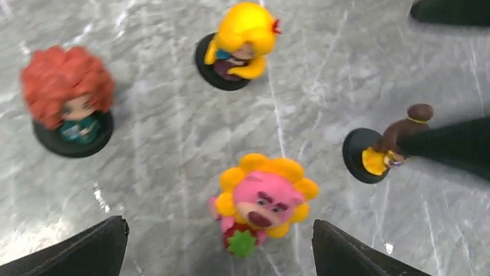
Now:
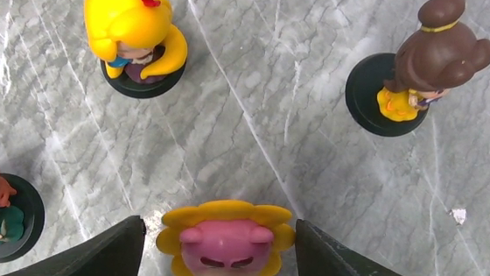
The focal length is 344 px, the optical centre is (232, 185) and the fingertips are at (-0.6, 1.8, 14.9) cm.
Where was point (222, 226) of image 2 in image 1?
[279, 178]
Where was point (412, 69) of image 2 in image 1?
[395, 138]
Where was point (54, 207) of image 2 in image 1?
[122, 132]
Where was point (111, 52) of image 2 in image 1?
[237, 46]
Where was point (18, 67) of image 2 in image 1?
[133, 25]
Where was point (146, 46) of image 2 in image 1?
[260, 53]
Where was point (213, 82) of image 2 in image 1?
[266, 99]
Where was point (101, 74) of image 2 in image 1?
[193, 58]
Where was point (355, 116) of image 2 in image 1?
[345, 160]
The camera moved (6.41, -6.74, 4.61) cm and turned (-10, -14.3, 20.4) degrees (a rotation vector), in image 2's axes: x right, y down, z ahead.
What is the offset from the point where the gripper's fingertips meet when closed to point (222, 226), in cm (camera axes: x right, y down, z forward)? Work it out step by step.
Same point in image 1: (279, 178)
Lens distortion: small
Without the rotation = (279, 178) rotated by (10, 14.3, -20.4) degrees = (355, 82)
Shift in y = 82 - 226 = -144 px
Pixels from centre = 82 - 185 = -103 px
Depth = (focal length * move down - pixels from centre * move ahead) / shift = (344 * (-6.74) - (-103) * 4.61) / (-144) = (-2318.56 - (-474.83)) / (-144) = -1843.73 / (-144) = 12.8 cm
Right of the camera = (x - centre x) * depth / focal length = (222 - 232) * 12.8 / 344 = -0.4 cm
Down from the camera = (y - centre y) * depth / focal length = (226 - 185) * 12.8 / 344 = 1.5 cm
From the fingertips = (right, down, depth) - fingertips = (-0.4, 1.5, 12.8) - (-0.6, 1.8, 14.9) = (0.2, -0.3, -2.1) cm
If I closed now, would that point be between the fingertips? maybe
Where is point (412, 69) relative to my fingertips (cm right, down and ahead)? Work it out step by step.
Same point in image 1: (395, 138)
Lens distortion: small
Without the rotation = (395, 138) rotated by (10, 14.3, -20.4) degrees = (483, -24)
Shift in y = -24 - 69 = -93 px
Pixels from centre = -24 - 185 = -209 px
Depth = (focal length * move down - pixels from centre * move ahead) / shift = (344 * (-6.74) - (-209) * 4.61) / (-93) = (-2318.56 - (-963.49)) / (-93) = -1355.07 / (-93) = 14.6 cm
Right of the camera = (x - centre x) * depth / focal length = (412 - 232) * 14.6 / 344 = 7.6 cm
Down from the camera = (y - centre y) * depth / focal length = (69 - 185) * 14.6 / 344 = -4.9 cm
From the fingertips = (right, down, depth) - fingertips = (7.6, -4.9, 14.6) - (-0.6, 1.8, 14.9) = (8.2, -6.7, -0.3) cm
If I closed now, would that point be between the fingertips? no
